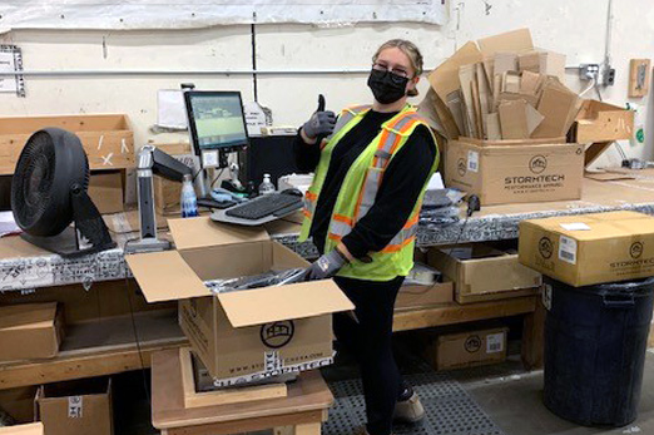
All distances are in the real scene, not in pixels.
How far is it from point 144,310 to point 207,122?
0.87 meters

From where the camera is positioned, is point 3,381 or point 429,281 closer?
point 3,381

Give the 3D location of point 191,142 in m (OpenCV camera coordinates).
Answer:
(-0.55, -0.31, 2.69)

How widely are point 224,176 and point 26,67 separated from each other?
1.04 m

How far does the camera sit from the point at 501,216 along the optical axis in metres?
2.95

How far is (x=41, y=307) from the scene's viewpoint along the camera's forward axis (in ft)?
8.27

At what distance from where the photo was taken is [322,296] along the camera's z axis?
1829mm

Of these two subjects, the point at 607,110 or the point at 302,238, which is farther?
the point at 607,110

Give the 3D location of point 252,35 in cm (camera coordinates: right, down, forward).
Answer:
(-38, -93, 335)

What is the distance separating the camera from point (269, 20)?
334 cm

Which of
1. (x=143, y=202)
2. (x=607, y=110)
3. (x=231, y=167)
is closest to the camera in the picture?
(x=143, y=202)

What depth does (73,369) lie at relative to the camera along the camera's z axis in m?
2.49

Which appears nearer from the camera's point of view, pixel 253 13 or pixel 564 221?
pixel 564 221

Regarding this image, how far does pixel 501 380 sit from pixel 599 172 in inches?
63.2

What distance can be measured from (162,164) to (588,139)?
86.7 inches

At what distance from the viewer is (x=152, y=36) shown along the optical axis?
3.21 m

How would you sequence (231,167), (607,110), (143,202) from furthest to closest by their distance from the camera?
(607,110)
(231,167)
(143,202)

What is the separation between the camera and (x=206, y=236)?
233cm

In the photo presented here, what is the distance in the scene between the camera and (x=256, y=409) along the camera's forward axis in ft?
6.27

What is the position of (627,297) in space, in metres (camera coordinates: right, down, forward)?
(1.16, 0.31, 2.57)

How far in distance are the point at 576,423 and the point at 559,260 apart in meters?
0.70

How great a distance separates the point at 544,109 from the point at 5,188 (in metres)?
2.52

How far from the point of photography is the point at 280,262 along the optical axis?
2.35 metres
